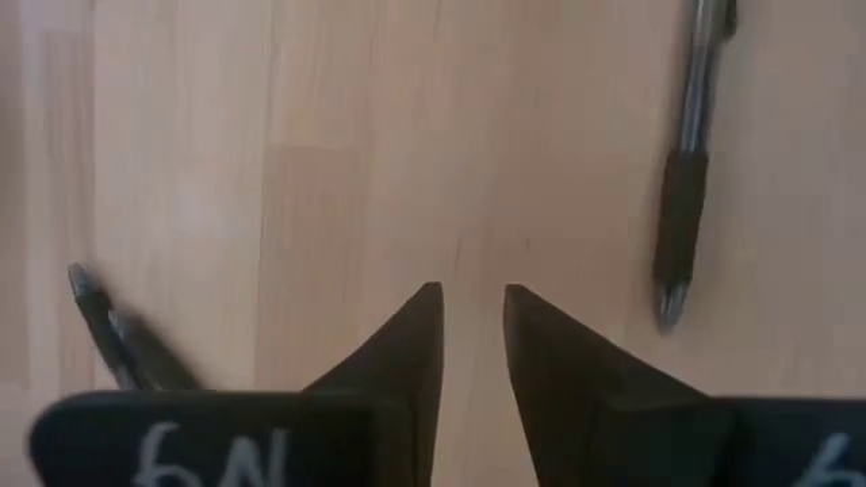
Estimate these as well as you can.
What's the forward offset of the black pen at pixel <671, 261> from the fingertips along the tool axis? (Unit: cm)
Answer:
2.8 cm
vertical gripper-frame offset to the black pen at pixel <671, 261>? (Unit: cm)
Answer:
0.3 cm up
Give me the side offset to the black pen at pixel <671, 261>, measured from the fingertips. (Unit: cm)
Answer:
6.3 cm right
